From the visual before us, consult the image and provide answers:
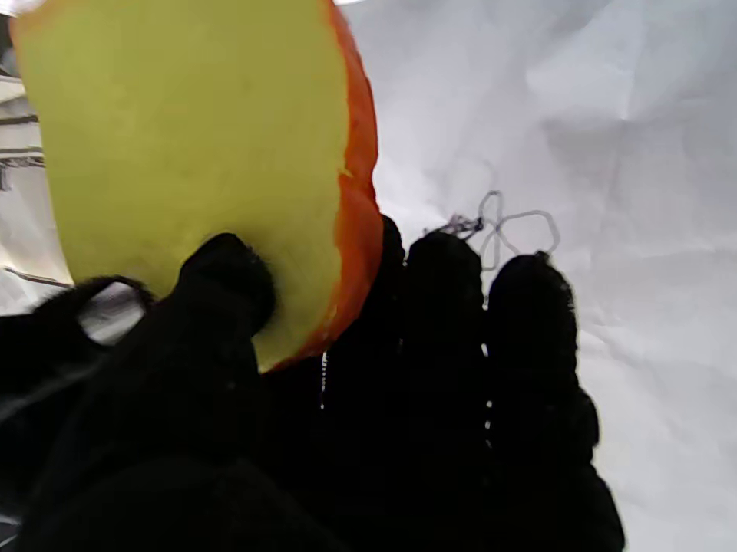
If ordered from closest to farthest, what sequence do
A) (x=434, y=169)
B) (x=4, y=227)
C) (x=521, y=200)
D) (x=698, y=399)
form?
(x=698, y=399), (x=521, y=200), (x=434, y=169), (x=4, y=227)

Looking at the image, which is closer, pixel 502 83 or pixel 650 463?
pixel 650 463

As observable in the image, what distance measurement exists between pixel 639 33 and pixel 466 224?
14.30 inches

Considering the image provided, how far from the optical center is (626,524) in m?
0.59

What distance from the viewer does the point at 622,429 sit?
592 millimetres

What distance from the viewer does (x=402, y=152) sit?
77.2 centimetres

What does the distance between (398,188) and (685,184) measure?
430 millimetres

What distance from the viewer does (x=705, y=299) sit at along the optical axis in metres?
0.56

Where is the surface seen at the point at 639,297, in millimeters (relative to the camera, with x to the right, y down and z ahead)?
(378, 31, 599)

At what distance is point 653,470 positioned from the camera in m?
0.57

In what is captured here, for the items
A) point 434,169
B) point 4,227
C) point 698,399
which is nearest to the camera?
point 698,399

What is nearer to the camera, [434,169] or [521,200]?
[521,200]

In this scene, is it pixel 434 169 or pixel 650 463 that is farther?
pixel 434 169

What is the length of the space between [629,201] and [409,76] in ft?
1.31

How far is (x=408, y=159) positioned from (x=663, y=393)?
1.746ft

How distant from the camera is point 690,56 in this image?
0.60 meters

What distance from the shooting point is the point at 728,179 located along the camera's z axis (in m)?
0.56

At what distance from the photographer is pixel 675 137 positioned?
0.61 m

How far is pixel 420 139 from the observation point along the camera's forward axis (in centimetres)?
76.5

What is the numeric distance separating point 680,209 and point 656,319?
153 mm

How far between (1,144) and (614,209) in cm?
210.9

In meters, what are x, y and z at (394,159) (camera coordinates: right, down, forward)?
(0.045, -0.212, 0.776)

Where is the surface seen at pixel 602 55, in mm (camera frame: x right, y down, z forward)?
(351, -332, 657)
